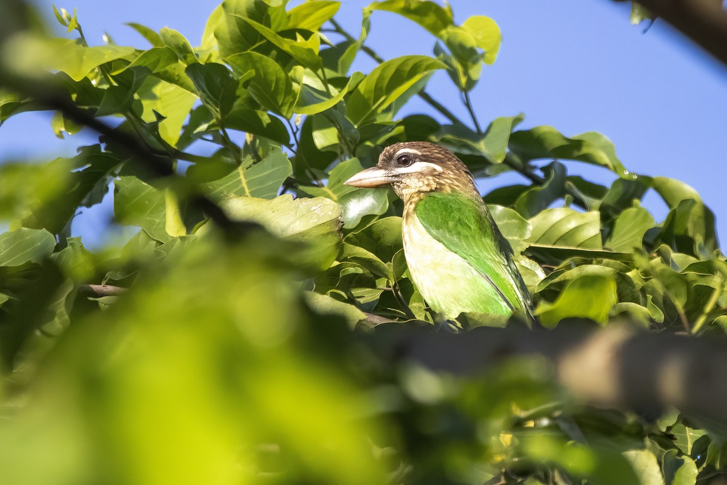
Prompt: The green leaf at pixel (566,148) — depth, in metres? Reply in plain English.
Response: Close to 0.597m.

